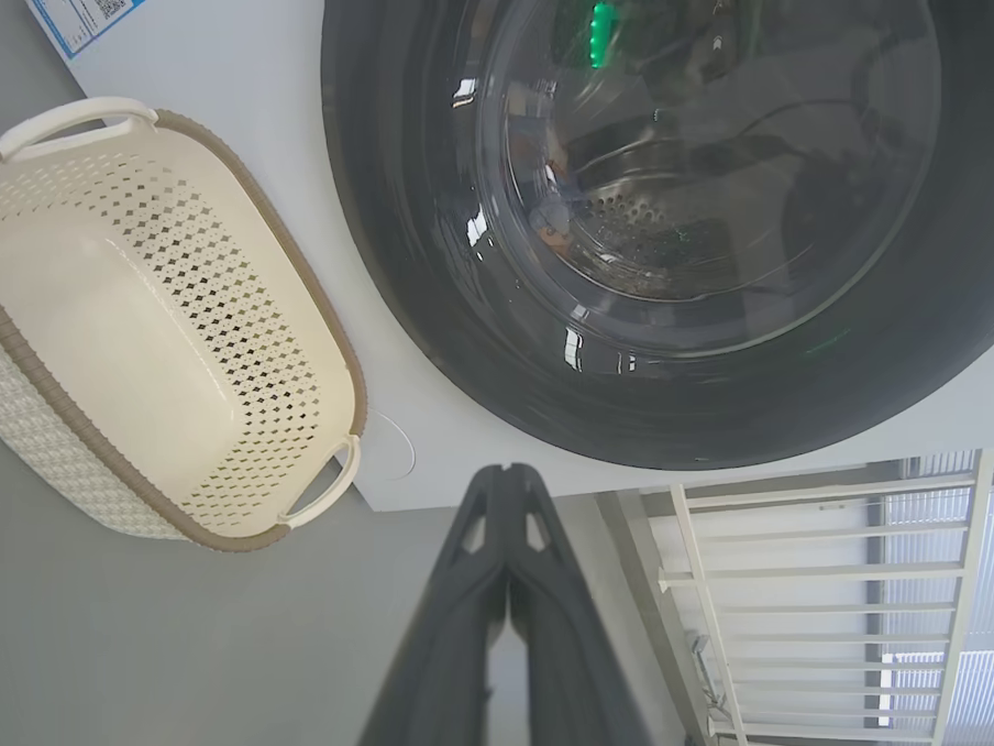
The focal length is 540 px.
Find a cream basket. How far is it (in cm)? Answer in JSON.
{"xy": [122, 317], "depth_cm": 43.2}
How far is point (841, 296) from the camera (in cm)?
37.6
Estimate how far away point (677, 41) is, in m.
0.340
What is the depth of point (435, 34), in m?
0.318
